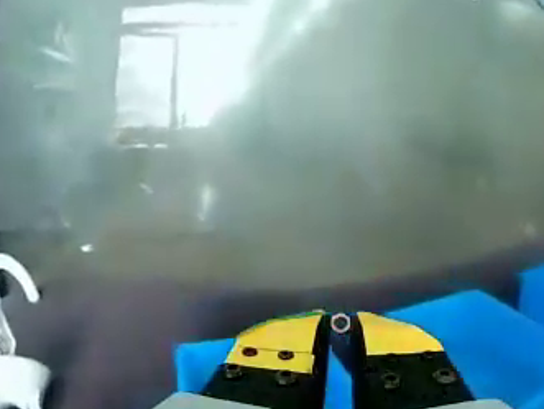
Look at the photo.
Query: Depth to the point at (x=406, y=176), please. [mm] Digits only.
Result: 481
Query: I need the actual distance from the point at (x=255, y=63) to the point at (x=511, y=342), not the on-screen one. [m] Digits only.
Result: 0.432
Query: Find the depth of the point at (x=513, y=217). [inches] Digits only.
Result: 20.9
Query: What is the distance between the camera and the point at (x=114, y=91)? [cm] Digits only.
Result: 41.8
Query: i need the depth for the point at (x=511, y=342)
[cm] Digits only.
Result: 25.7
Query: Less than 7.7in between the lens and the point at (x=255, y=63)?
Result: no
